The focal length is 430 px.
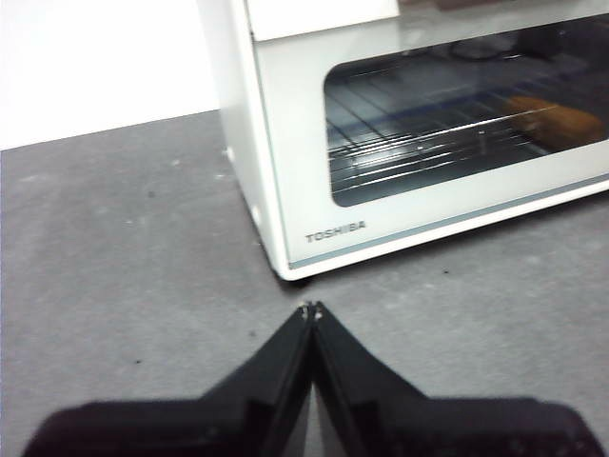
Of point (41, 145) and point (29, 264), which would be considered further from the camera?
point (41, 145)

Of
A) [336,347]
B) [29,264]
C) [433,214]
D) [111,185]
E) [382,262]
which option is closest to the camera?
[336,347]

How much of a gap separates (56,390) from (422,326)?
0.23 m

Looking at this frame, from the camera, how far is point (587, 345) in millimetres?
248

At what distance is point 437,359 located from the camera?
252mm

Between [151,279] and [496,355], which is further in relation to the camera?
[151,279]

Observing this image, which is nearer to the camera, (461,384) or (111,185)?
(461,384)

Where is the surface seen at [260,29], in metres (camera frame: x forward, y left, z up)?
(0.200, 0.024, 0.092)

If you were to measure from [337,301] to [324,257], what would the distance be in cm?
3.7

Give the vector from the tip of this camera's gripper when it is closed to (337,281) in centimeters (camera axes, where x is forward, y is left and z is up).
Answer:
(19.5, -1.8, -0.9)

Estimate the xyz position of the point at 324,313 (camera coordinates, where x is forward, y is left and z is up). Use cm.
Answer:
(11.9, -0.4, -2.3)

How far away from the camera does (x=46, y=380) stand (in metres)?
0.27

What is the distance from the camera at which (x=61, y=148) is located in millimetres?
629

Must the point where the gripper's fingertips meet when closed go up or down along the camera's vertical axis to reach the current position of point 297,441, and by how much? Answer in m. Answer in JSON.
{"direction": "down", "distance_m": 0.019}

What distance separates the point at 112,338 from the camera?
0.969ft

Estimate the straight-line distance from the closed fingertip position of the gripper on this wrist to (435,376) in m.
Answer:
0.15

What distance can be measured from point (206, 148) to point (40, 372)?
357mm

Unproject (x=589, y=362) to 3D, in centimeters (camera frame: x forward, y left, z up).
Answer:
(23.9, -15.3, -7.3)

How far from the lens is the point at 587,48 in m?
0.28

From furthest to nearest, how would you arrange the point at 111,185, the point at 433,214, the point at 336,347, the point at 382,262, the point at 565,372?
the point at 111,185 → the point at 382,262 → the point at 433,214 → the point at 565,372 → the point at 336,347

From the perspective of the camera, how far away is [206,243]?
381mm

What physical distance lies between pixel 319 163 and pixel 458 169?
10.3cm

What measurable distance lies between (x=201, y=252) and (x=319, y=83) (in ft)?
0.66

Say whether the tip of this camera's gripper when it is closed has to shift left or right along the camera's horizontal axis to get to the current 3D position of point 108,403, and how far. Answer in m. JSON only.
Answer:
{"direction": "left", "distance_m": 0.028}

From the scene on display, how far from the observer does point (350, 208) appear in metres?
0.27

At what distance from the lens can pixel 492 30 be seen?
0.782ft

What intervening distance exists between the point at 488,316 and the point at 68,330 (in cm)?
28.6
